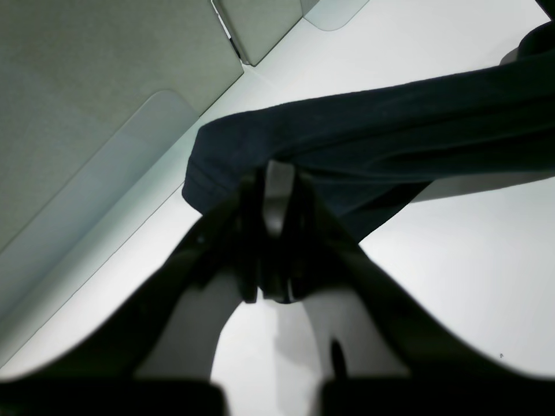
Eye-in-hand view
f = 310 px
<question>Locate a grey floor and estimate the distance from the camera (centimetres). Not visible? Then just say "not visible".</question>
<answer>(8,116), 30.4 cm</answer>
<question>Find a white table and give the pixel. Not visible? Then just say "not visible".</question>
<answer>(499,277)</answer>
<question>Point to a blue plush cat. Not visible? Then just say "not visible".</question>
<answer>not visible</answer>
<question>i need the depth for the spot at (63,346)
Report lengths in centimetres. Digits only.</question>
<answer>49.1</answer>
